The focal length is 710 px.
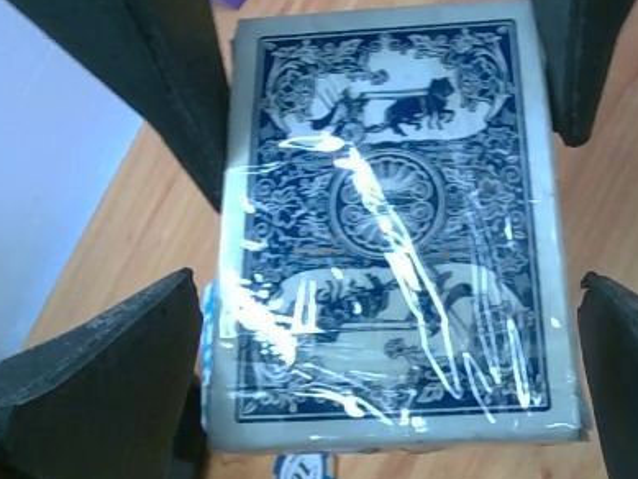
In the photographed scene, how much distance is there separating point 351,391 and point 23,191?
558mm

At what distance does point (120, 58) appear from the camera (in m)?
0.120

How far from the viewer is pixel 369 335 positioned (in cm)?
12.4

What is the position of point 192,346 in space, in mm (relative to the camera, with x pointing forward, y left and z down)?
(147, 25, 21)

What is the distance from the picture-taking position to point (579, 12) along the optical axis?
116mm

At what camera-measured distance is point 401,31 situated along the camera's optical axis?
143 millimetres

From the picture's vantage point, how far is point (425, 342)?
12.1 centimetres

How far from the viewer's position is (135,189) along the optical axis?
1.907ft

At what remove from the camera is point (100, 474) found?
10.3cm

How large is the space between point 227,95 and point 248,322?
0.047 metres

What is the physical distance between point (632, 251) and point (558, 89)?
11.9 cm

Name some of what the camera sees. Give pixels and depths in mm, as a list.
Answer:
- blue card deck (392, 225): 129 mm

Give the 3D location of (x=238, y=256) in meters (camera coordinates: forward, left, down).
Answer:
(0.134, 0.014, 0.003)

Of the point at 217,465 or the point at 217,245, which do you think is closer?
the point at 217,465

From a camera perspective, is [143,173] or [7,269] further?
[7,269]

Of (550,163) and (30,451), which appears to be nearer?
(30,451)

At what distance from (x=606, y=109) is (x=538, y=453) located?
129mm

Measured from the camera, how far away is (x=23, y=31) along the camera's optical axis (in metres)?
0.579
